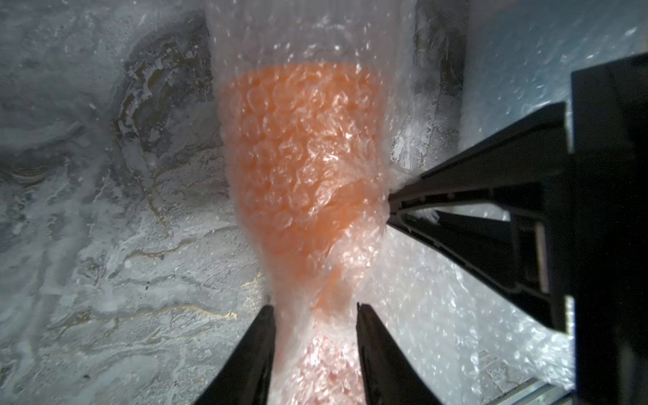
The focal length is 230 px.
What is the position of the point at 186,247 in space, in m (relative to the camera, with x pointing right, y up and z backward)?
(-0.097, -0.037, -0.165)

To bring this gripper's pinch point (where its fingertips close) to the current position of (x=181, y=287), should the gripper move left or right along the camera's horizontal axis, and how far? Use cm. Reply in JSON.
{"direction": "left", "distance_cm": 10.2}

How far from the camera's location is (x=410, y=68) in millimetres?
190

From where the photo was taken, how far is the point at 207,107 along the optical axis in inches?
6.25

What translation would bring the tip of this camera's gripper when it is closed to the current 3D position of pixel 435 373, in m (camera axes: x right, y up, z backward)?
(0.117, -0.120, -0.134)

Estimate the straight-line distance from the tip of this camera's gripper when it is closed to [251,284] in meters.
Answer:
0.100

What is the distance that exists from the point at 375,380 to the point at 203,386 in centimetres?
17.3

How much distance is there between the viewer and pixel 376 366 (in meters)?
0.070

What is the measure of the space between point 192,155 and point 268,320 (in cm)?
12.4

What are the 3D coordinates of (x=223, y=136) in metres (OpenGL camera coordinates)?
(-0.068, 0.038, -0.162)

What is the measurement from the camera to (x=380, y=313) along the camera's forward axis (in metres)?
0.205

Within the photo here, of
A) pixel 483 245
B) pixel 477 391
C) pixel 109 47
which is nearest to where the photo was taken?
pixel 483 245

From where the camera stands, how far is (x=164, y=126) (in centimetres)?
15.4

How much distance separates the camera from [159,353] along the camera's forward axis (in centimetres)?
16.9

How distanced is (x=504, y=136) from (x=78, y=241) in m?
0.243

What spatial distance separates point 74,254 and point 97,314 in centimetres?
4.2

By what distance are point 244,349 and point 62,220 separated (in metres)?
0.166

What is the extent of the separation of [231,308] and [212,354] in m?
0.037

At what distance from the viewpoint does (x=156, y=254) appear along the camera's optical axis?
16.2cm

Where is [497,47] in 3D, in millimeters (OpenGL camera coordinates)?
(126, 96, -160)

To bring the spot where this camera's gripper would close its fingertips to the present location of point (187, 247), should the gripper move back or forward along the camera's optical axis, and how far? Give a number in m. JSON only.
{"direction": "forward", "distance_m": 0.070}

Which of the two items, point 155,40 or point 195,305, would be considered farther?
point 195,305

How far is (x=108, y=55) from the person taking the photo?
143 mm

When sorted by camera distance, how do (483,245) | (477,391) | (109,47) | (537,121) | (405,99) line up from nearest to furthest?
(537,121)
(483,245)
(109,47)
(405,99)
(477,391)

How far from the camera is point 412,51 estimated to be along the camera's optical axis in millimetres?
188

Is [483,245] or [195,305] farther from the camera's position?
[195,305]

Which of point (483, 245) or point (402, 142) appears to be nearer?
point (483, 245)
